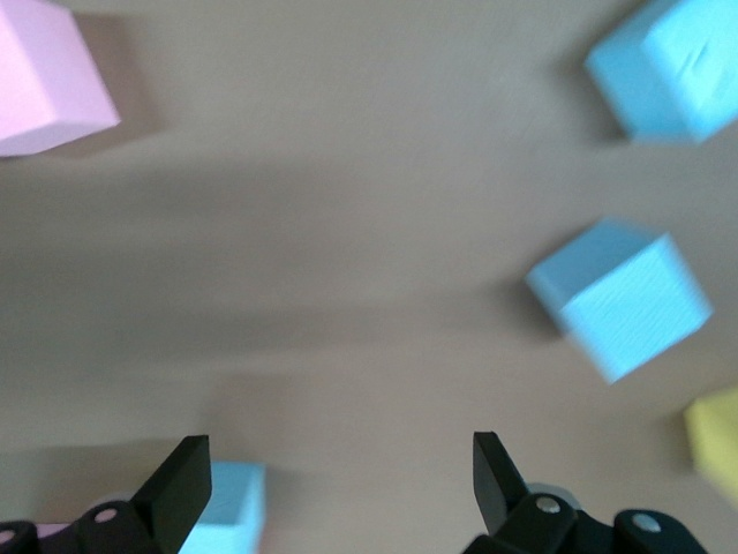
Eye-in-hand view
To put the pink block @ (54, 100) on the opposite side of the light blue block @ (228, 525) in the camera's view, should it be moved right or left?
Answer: Right.
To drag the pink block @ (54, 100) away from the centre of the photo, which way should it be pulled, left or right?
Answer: Left.
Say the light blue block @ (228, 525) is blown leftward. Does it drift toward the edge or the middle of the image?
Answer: The edge.
